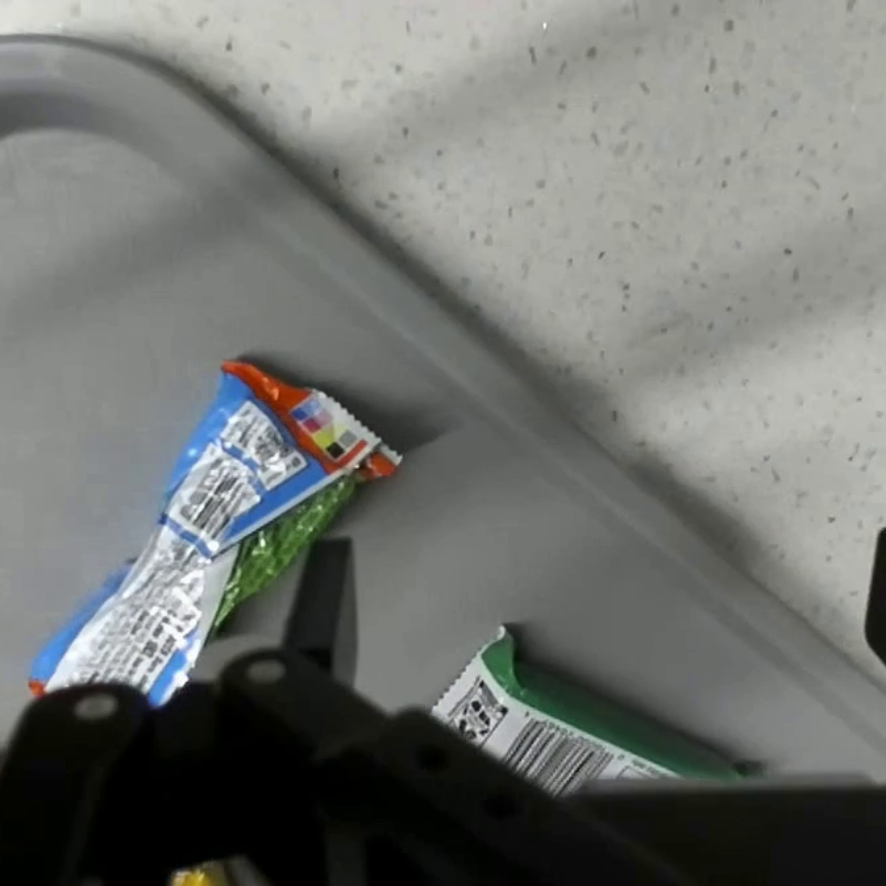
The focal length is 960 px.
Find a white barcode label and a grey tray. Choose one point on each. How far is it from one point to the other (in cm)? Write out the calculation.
White barcode label: pixel (250, 436), depth ≈ 24.3 cm
Grey tray: pixel (46, 245), depth ≈ 24.0 cm
Gap in the image plane ≈ 6.9 cm
Depth gap = 24.3 - 24.0 = 0.3 cm
Straight-line distance = √(gap in the image plane² + depth gap²) = √(6.9² + 0.3²) = 6.9 cm
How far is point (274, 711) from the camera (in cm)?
10.4
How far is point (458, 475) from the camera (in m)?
0.280
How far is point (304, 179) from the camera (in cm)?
24.2
